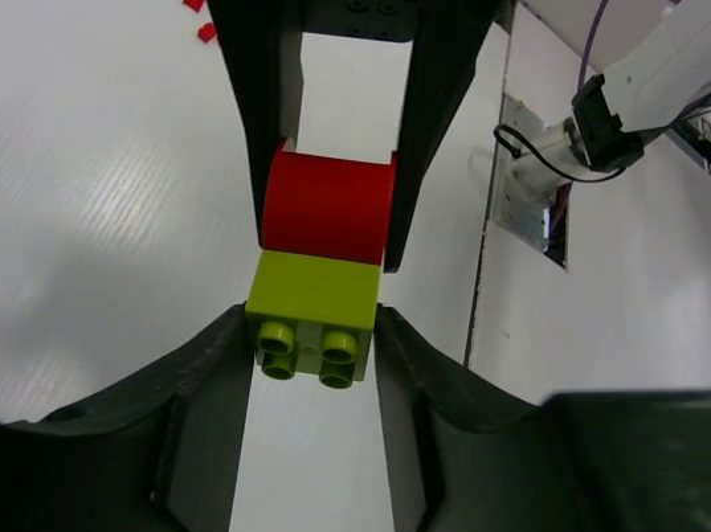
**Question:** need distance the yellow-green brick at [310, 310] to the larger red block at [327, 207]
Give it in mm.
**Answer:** 26 millimeters

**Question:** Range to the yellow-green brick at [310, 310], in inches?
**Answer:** 5.0 inches

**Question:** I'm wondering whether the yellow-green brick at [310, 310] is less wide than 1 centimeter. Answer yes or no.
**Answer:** no

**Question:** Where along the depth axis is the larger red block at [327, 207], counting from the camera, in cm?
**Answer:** 13.1 centimeters

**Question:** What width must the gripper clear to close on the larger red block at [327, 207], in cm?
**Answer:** 3.2 centimeters

